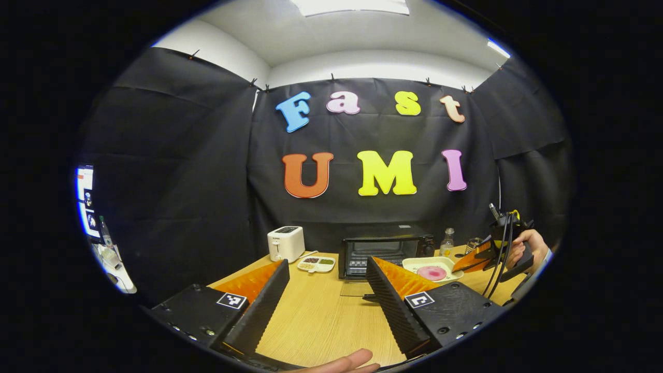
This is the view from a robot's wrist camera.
Which has more distance from the camera: the bottle at (x=446, y=242) or the small divided dish at (x=317, y=263)?
the small divided dish
Between the small divided dish at (x=317, y=263) and the bottle at (x=446, y=242), how far is it?
56.3 centimetres
Given the white toaster at (x=286, y=243) and point (x=280, y=196), return the one closer to the camera.
the white toaster at (x=286, y=243)
